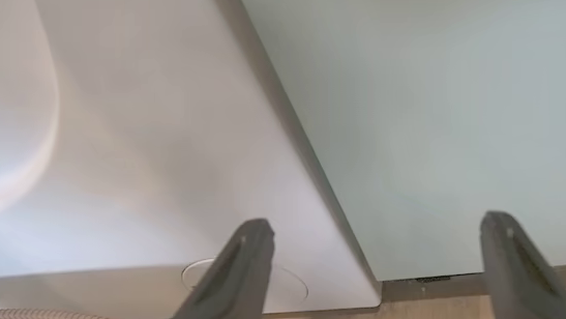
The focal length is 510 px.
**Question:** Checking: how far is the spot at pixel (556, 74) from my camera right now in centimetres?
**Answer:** 22.8cm

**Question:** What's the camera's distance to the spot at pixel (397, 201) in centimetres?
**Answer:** 32.3cm

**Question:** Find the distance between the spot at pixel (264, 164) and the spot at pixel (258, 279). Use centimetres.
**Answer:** 22.2cm

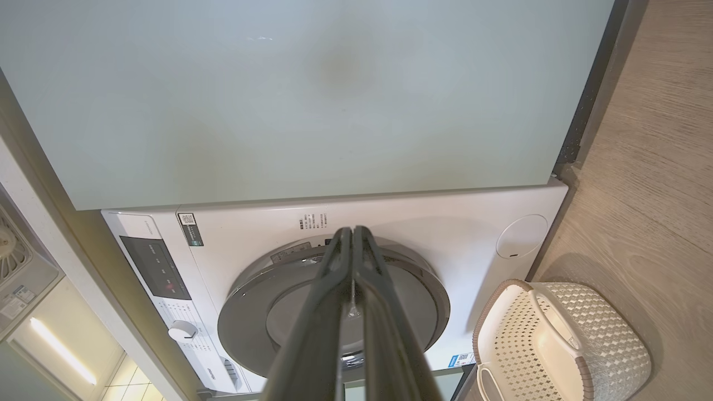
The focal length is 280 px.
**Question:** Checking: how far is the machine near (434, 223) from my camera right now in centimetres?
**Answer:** 48.0cm

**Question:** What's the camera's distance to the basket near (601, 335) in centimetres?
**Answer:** 37.7cm

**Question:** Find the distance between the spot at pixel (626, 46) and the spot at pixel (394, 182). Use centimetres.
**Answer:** 41.3cm

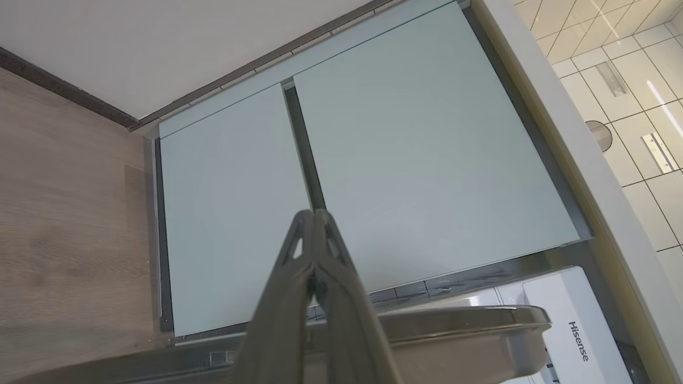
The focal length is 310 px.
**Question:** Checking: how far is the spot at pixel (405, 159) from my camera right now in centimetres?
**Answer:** 58.5cm

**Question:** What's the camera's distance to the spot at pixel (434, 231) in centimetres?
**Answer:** 54.1cm

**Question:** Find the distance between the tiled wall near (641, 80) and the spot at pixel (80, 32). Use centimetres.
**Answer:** 148.2cm

